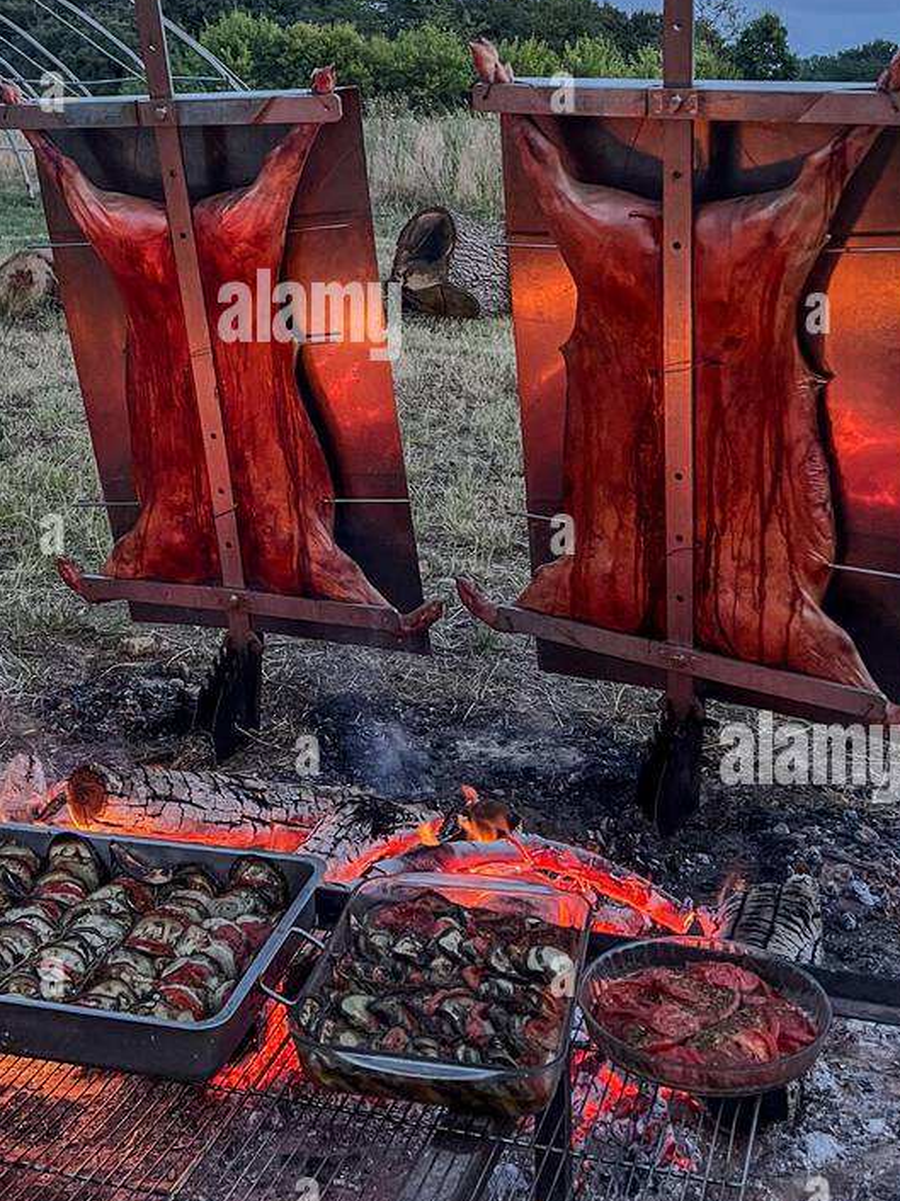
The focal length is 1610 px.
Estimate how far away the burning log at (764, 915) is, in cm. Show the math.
Endpoints: (718, 916), (822, 916)
Physical span ≈ 28.0 cm
Span in the image = 822 - 718 = 104 px
Distance = focal length · physical span / span in the image = 1610 · 28.0 / 104 = 433.5 cm
